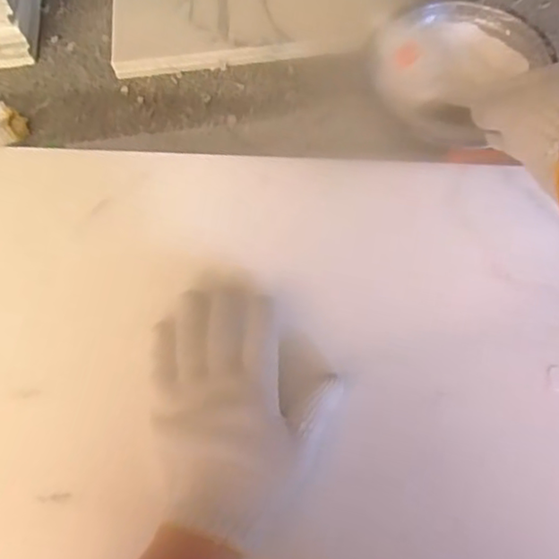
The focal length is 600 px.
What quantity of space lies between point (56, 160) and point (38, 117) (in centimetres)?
12.9

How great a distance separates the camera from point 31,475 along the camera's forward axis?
16.93 inches

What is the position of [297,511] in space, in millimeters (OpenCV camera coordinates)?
(13, 149, 393)

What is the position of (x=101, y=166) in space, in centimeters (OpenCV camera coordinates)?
(-13.5, -8.7, 47.1)

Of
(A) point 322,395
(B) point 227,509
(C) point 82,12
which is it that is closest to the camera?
(B) point 227,509

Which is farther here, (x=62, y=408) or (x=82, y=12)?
(x=82, y=12)

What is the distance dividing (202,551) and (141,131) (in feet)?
1.195

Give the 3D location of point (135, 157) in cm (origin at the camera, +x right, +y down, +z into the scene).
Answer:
(-11.0, -9.5, 47.0)

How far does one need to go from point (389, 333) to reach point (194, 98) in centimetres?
29.9

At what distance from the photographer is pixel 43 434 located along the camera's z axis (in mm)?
440

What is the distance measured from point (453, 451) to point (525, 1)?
0.466m

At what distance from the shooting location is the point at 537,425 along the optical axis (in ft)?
1.343

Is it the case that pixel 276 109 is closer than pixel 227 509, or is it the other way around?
pixel 227 509

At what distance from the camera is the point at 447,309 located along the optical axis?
43.7 cm

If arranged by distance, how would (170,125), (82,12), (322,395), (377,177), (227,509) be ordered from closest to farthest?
(227,509) < (322,395) < (377,177) < (170,125) < (82,12)

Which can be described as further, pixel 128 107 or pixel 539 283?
pixel 128 107

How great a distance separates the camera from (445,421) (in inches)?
16.63

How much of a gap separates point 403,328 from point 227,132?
0.802ft

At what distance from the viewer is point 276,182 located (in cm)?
47.0

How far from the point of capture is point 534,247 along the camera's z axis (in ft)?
1.405

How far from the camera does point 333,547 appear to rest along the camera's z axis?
1.313ft

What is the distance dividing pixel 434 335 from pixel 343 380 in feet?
0.251

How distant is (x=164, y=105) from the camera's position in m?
0.573
